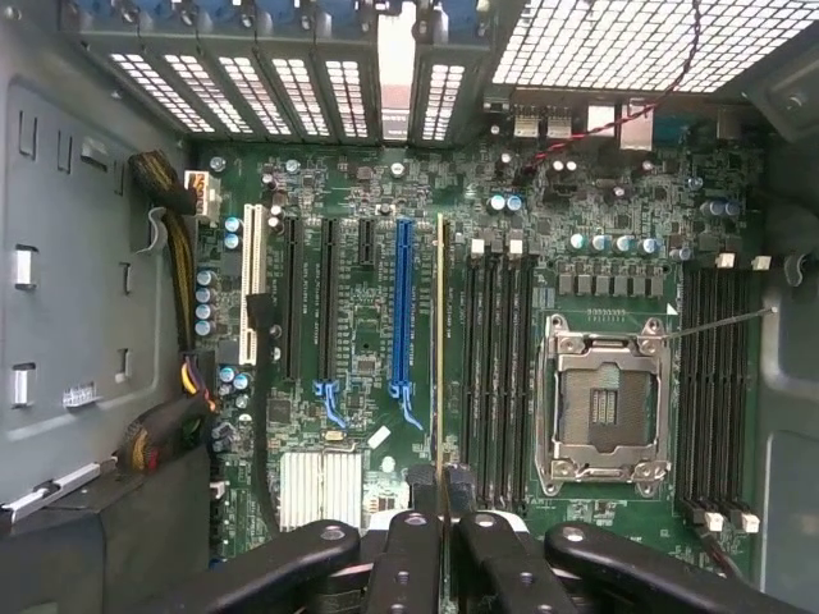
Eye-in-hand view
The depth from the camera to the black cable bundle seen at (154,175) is 21.1 cm.
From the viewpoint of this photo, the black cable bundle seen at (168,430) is 21.6 cm away.
